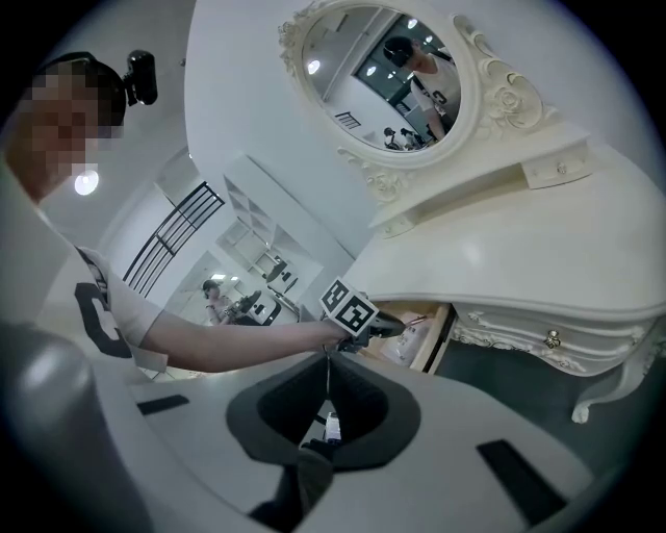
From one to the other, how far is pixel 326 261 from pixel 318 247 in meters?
0.133

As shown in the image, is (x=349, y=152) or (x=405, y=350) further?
(x=349, y=152)

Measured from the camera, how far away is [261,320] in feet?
7.313

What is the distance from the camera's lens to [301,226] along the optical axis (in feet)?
3.957

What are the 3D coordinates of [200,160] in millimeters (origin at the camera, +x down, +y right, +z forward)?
(-1845, -2119, 1797)

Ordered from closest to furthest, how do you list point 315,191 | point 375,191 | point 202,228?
point 375,191
point 315,191
point 202,228

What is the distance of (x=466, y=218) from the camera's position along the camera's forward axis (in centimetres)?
33.1

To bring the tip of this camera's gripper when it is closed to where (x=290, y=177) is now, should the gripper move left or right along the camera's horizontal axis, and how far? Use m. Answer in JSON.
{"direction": "left", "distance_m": 0.269}

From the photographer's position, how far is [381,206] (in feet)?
2.203

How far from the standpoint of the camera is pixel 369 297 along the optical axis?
468mm

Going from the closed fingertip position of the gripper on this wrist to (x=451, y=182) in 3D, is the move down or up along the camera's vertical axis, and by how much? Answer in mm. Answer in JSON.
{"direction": "up", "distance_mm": 301}

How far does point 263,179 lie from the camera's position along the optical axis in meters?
1.102

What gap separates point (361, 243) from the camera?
1.102 metres

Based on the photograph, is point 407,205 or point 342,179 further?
point 342,179

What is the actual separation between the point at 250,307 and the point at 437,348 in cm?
239.4

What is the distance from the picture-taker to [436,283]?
0.289m

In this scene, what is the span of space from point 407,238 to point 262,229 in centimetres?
142.1

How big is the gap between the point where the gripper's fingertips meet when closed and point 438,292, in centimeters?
27.4

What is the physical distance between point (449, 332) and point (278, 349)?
36.7cm

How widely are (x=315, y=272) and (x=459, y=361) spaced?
1.169 meters

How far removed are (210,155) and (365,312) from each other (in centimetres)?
254.1

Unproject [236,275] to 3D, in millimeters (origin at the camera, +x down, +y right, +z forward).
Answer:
(33, -1861, 2872)

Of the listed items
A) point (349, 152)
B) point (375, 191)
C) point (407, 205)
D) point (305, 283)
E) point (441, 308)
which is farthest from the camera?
point (305, 283)

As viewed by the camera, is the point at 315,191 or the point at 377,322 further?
the point at 315,191

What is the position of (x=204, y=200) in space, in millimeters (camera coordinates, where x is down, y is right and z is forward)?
(-1636, -2800, 2771)

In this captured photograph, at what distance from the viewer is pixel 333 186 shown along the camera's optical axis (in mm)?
825

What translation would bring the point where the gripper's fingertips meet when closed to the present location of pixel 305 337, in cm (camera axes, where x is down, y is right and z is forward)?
(6.6, -3.9, 17.1)
